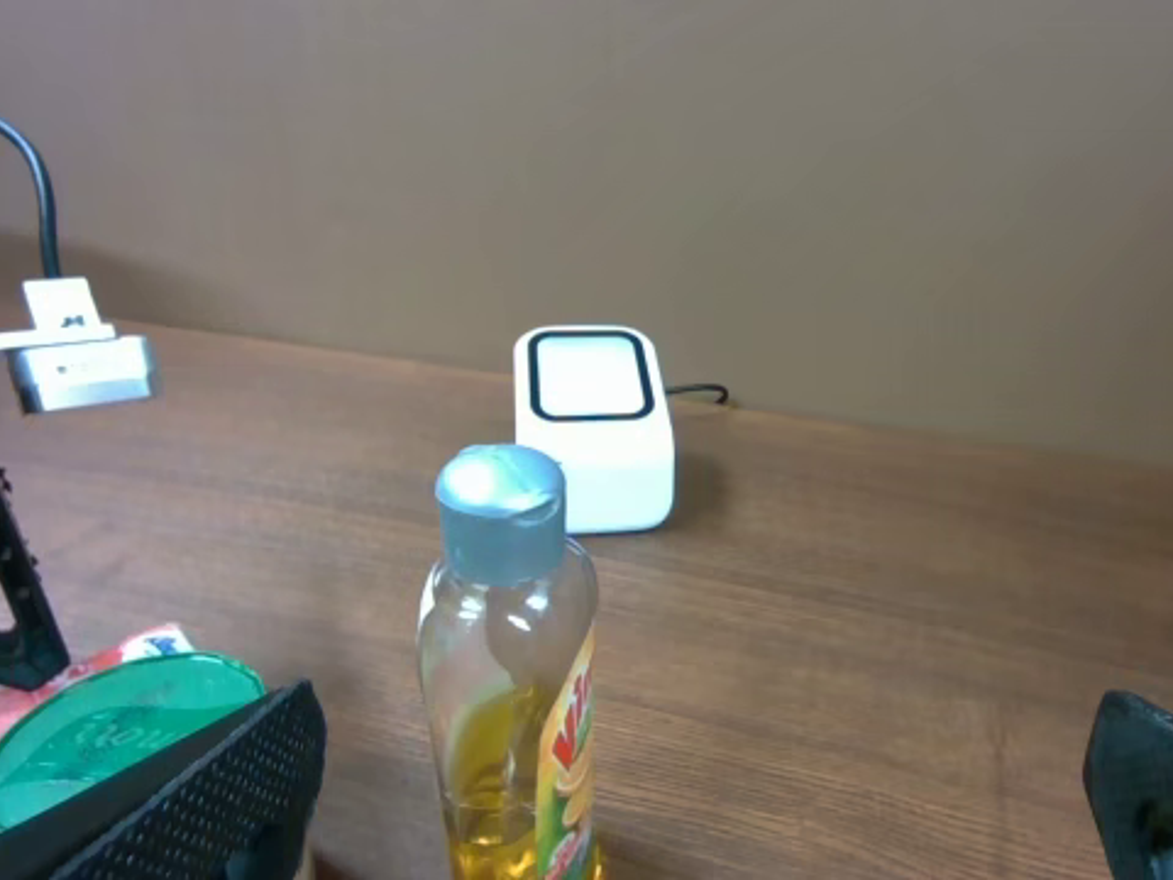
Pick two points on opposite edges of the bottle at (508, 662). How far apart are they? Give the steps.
Physical size ≈ 4.3 cm
Edge pixels: (422, 665), (590, 661)
Size in pixels = sqrt((590 - 422)^2 + (665 - 661)^2) = 168 px
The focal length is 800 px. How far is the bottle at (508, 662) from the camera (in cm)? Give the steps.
Distance from the camera = focal length * physical size / size in pixels = 800 * 4.3 / 168 = 20.5 cm
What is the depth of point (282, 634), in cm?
37.0
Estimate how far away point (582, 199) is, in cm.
60.3
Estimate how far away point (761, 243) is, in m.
0.589
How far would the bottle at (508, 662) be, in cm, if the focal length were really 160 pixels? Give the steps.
Distance from the camera = focal length * physical size / size in pixels = 160 * 4.3 / 168 = 4.1 cm
